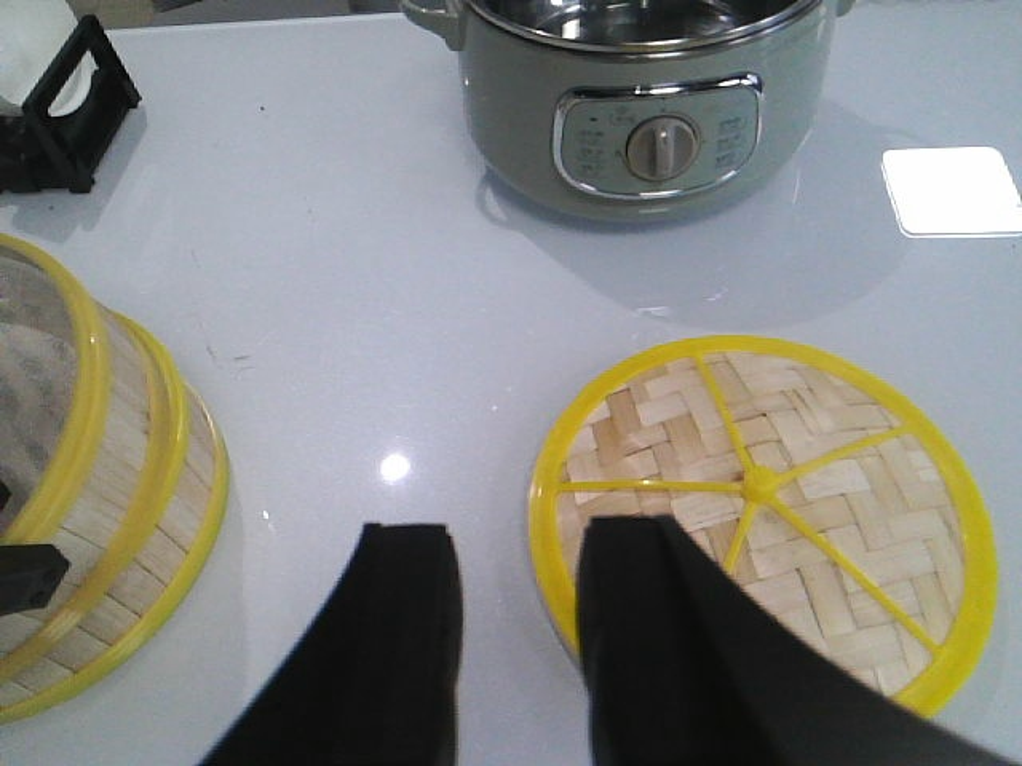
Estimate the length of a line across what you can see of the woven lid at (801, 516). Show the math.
Actual size ~ 21.7 cm
Edge pixels: (537, 469), (994, 552)
Size in the image = sqrt((994 - 537)**2 + (552 - 469)**2) = 464 px
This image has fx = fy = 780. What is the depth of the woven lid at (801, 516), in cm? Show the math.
Depth = focal length * actual size / size in the image = 780 * 21.7 / 464 = 36.5 cm
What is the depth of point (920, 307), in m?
0.48
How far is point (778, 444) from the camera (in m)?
0.39
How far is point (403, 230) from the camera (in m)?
0.56
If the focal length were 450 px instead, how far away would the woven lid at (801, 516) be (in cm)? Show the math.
Depth = focal length * actual size / size in the image = 450 * 21.7 / 464 = 21.0 cm
